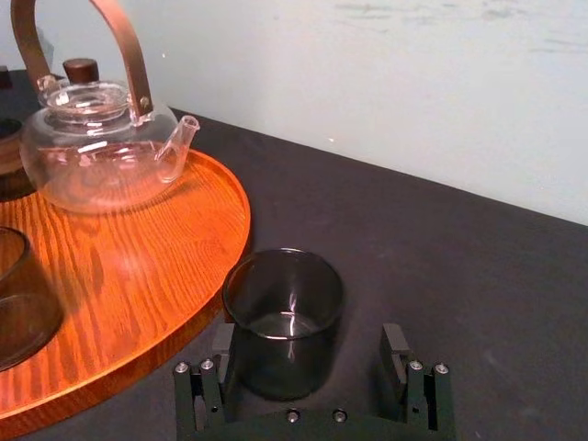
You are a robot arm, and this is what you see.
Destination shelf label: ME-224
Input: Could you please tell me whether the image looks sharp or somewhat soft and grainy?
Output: The image looks somewhat soft and grainy.
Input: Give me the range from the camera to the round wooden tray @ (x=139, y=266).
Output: 282 millimeters
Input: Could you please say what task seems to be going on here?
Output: Picking up or placing a dark cup
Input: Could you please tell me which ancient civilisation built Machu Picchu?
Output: The Inca
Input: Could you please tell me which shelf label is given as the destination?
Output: ME-224
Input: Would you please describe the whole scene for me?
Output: A clear glass teapot with an arched brown handle sits on a round, orange-toned wooden tray on a dark surface. A dark glass cup stands beside the tray near a black gripper, and another is partly visible at the left edge. A plain pale wall is in the background.
